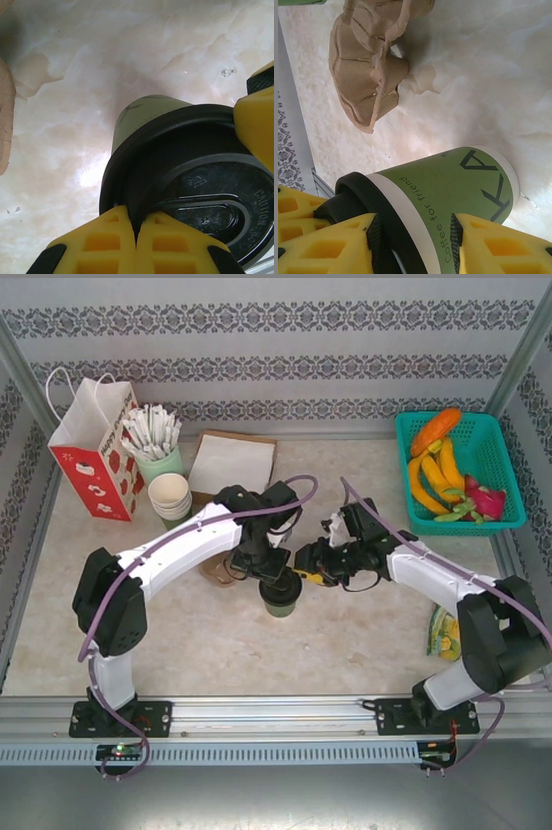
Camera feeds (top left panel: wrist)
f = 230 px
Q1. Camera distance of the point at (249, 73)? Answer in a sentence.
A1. In camera coordinates, the point at (249, 73) has a depth of 19.8 centimeters.

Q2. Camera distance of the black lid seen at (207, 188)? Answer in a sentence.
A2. In camera coordinates, the black lid seen at (207, 188) has a depth of 8.8 centimeters.

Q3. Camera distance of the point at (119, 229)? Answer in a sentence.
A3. In camera coordinates, the point at (119, 229) has a depth of 7.3 centimeters.

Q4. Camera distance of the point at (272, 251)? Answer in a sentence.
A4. In camera coordinates, the point at (272, 251) has a depth of 28.7 centimeters.

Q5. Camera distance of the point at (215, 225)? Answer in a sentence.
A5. In camera coordinates, the point at (215, 225) has a depth of 9.9 centimeters.

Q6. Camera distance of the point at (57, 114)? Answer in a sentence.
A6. In camera coordinates, the point at (57, 114) has a depth of 18.7 centimeters.

